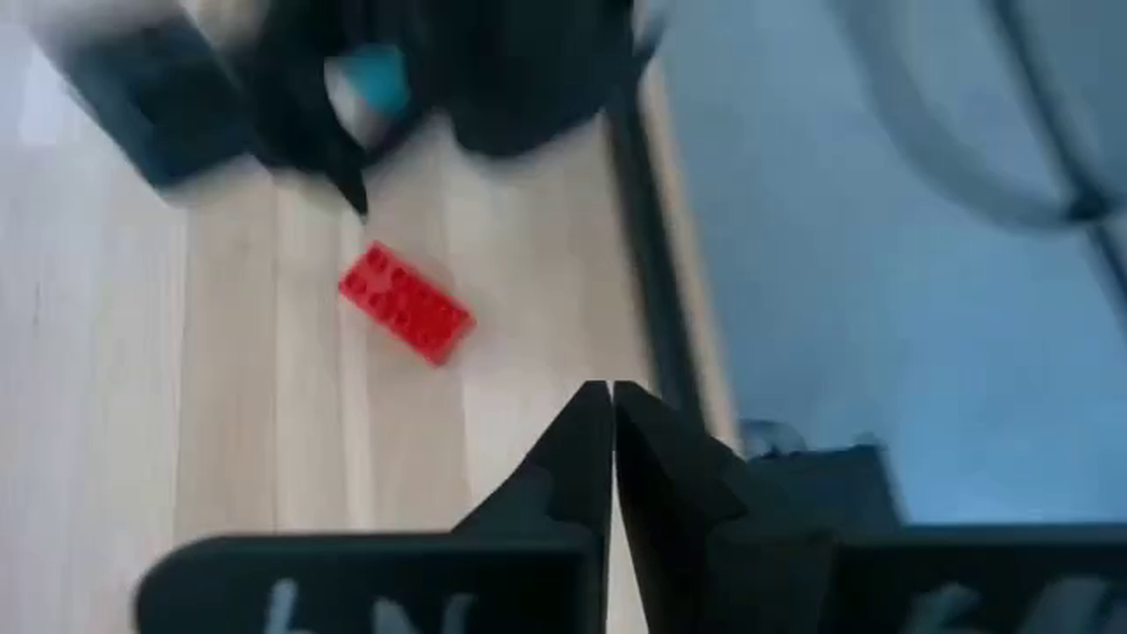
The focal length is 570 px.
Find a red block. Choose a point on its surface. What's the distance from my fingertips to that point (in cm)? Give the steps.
Where the fingertips would meet: pixel (613, 415), depth ≈ 10.9 cm
Red block: pixel (384, 287), depth ≈ 30.1 cm
Forward = object depth - fingertip depth = 30.1 - 10.9 = 19.2 cm
Right of the fingertips ≈ -10.1 cm
Down from the fingertips ≈ -3.4 cm
Straight-line distance = √(forward² + right² + down²) = √(19.2² + (-10.1)² + (-3.4)²) = 22.0 cm
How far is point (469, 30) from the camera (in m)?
0.144
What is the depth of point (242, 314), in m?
0.305
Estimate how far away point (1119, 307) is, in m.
1.161
